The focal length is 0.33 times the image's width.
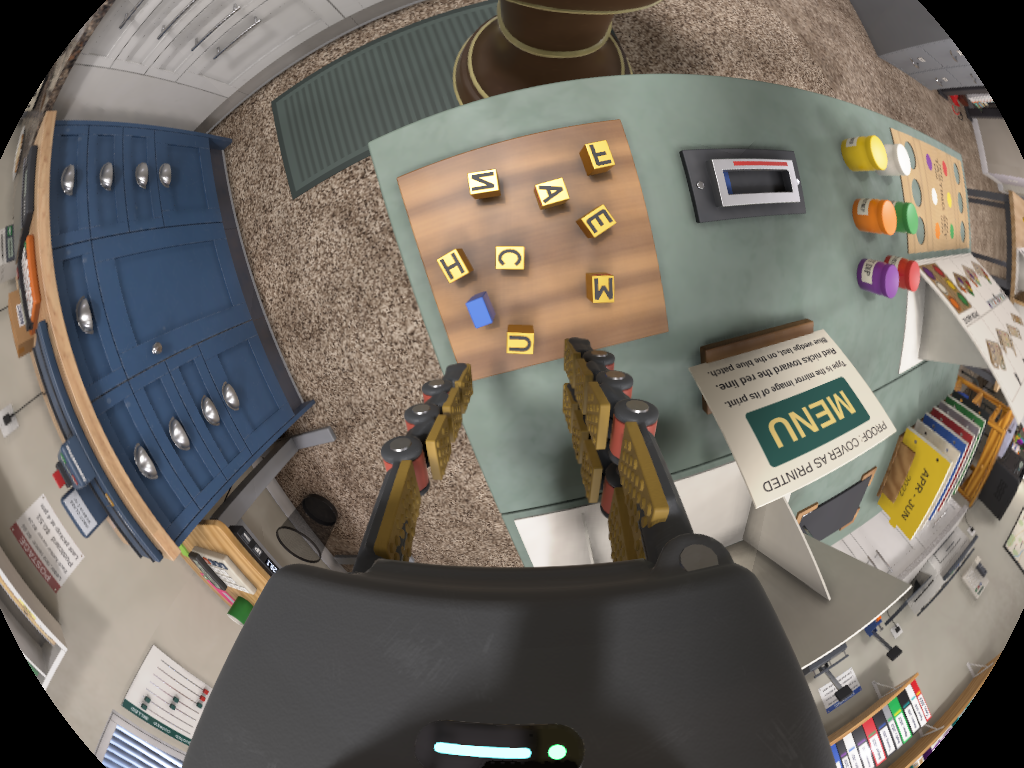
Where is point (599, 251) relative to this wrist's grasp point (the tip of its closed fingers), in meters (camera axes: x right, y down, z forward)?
(0.071, -0.116, 0.095)

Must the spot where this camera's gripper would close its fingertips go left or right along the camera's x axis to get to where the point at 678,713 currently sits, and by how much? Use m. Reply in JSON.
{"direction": "right", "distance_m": 0.017}

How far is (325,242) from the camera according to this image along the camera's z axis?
1.014m

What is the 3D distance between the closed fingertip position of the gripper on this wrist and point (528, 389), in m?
0.157

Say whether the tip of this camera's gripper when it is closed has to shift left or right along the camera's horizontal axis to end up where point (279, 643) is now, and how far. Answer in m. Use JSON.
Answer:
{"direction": "left", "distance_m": 0.037}

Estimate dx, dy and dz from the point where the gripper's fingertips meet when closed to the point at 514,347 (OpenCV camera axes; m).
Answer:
(-0.001, -0.034, 0.102)

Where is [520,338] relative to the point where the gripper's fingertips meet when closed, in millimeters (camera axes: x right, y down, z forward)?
(4, -41, 98)

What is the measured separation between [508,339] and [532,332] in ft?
0.066

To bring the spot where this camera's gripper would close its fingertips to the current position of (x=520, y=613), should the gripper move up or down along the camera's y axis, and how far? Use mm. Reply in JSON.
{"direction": "down", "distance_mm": 28}

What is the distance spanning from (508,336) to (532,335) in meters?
0.019

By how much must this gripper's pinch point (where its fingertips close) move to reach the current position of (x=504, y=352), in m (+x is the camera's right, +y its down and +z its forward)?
(-0.009, -0.033, 0.133)

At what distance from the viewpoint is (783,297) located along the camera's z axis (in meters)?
0.274

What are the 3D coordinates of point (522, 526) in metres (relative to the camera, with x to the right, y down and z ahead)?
(0.013, 0.179, 0.397)

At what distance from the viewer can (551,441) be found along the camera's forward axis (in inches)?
13.70

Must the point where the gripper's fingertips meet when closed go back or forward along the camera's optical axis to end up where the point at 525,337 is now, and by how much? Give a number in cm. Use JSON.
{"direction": "forward", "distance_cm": 9.7}

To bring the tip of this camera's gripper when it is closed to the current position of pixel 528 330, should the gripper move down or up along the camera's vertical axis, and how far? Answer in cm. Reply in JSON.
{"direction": "up", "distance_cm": 4.8}

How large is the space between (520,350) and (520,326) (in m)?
0.026

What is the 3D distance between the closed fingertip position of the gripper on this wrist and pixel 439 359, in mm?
165

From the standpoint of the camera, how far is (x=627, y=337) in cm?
29.3

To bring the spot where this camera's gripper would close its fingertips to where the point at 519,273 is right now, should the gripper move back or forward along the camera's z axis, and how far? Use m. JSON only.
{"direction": "forward", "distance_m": 0.105}
